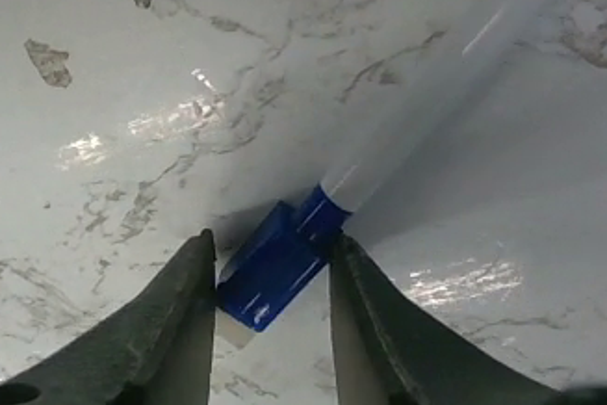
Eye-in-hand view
Hey, how wide's the blue cap at pixel (281, 257)? Roughly 15 mm
How long is the blue cap at pixel (281, 257) physically? Roughly 31 mm
Camera distance of the blue cap at pixel (281, 257)? Roughly 146 mm
